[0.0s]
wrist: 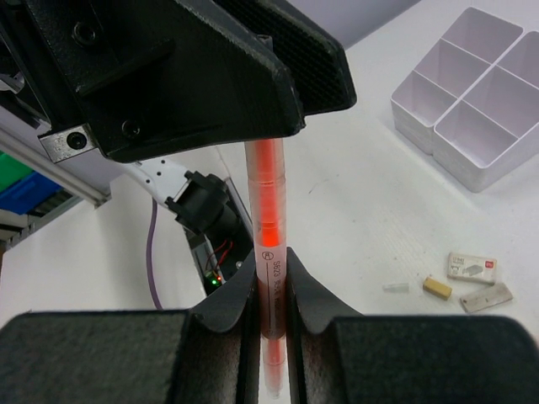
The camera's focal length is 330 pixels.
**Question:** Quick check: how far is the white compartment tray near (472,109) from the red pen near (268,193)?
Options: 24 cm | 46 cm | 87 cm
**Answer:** 46 cm

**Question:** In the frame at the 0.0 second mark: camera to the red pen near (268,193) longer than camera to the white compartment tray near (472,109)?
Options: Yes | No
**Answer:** No

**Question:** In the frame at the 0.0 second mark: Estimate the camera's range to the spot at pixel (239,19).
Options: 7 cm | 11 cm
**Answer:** 7 cm

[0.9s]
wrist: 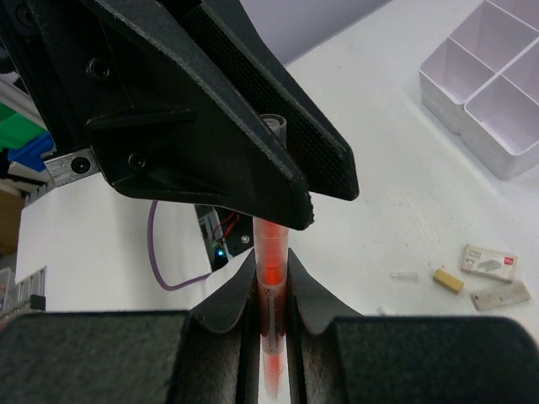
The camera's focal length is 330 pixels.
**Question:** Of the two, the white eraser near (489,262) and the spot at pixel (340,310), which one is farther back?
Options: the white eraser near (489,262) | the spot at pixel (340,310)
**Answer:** the white eraser near (489,262)

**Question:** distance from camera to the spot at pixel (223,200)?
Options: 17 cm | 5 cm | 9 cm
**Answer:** 9 cm

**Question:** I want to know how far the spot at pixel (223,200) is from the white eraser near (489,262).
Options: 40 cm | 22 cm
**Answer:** 40 cm

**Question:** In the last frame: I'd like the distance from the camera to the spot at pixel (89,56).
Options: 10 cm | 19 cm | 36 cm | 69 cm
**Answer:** 10 cm

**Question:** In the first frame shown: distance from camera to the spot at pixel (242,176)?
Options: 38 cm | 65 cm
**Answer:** 65 cm

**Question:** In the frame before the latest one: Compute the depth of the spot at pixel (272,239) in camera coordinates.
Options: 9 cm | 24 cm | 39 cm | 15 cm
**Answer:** 9 cm

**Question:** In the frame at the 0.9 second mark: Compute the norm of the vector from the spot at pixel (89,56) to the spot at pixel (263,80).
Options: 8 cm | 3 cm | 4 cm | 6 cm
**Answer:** 6 cm

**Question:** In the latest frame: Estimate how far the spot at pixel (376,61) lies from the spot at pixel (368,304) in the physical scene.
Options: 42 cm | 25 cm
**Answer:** 42 cm

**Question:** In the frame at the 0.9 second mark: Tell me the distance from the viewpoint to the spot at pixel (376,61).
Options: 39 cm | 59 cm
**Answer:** 59 cm

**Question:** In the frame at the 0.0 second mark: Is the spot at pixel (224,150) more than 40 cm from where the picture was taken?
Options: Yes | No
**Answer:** Yes

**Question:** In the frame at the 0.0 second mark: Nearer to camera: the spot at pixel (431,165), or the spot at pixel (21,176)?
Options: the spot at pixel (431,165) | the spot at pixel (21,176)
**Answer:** the spot at pixel (431,165)

